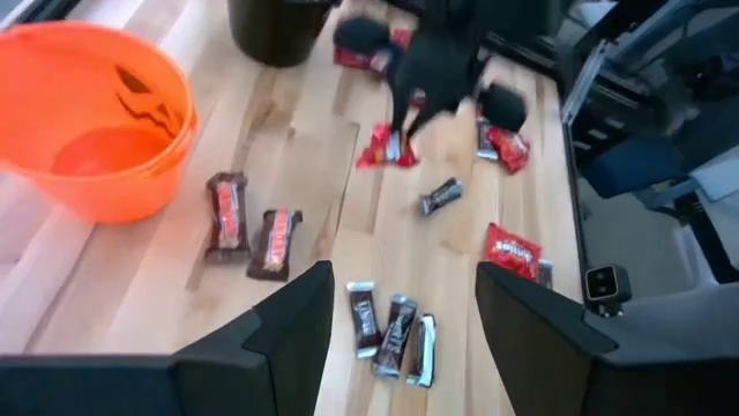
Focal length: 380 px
**Question:** How far forward is the reddish-brown candy bar located at <226, 249>, measured from the fingertips along where the gripper points?
a: 23.3 cm
b: 55.6 cm
c: 36.0 cm
**Answer:** a

**Question:** Distance the end effector must still advance to draw level with the dark brown candy bar located at <270, 260>?
a: 62.4 cm
b: 23.7 cm
c: 38.4 cm
**Answer:** b

**Question:** Should the TCP slide left or right to align with the reddish-brown candy bar located at <226, 249>?
a: left
b: right
**Answer:** a

